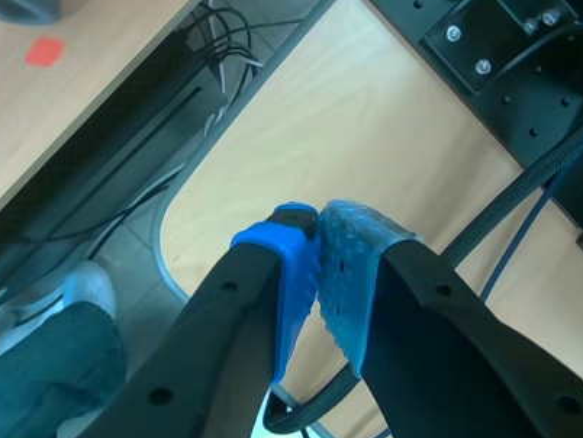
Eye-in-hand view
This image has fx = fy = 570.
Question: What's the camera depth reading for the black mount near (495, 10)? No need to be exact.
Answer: About 38 cm.

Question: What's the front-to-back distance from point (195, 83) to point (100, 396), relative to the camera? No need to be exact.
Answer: About 45 cm.

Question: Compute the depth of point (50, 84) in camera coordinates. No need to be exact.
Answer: About 40 cm.

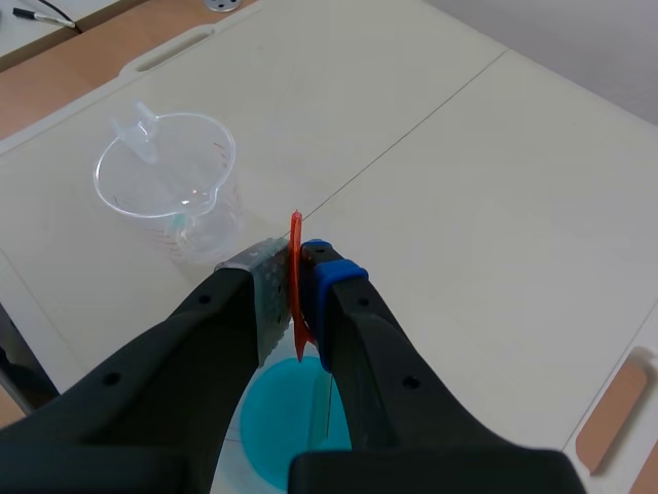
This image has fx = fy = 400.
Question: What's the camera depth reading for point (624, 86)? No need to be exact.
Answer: About 52 cm.

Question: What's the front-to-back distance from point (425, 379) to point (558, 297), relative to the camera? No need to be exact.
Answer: About 26 cm.

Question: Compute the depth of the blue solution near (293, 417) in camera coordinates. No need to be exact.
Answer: About 26 cm.

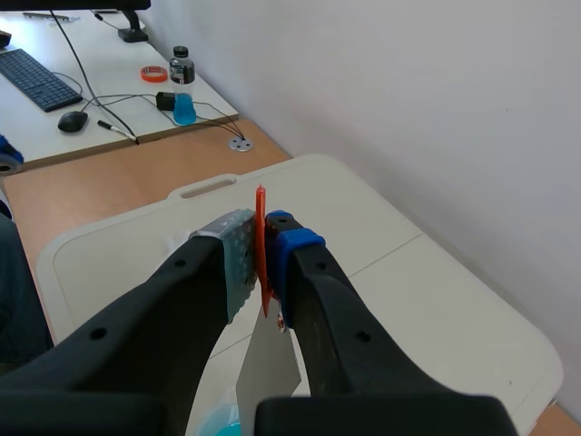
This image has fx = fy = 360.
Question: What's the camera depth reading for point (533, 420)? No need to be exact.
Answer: About 43 cm.

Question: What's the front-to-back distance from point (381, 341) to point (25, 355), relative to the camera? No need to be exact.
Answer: About 110 cm.

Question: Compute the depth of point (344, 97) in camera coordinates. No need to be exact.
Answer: About 84 cm.

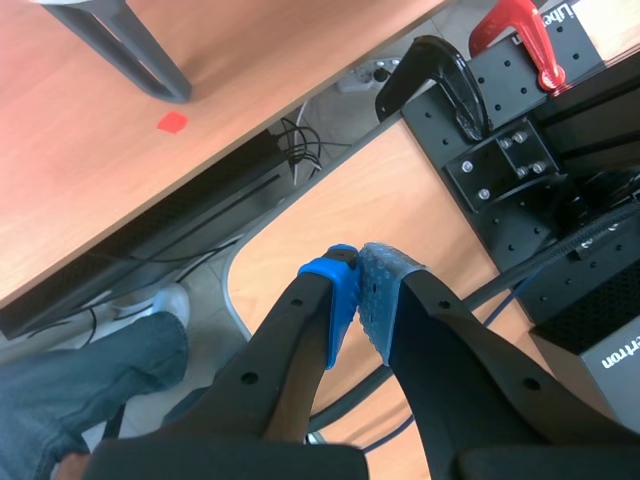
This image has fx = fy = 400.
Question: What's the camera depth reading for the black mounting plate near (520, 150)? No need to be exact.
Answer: About 34 cm.

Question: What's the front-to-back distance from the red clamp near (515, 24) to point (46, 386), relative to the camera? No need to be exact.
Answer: About 33 cm.

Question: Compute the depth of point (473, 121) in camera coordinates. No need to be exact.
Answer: About 36 cm.

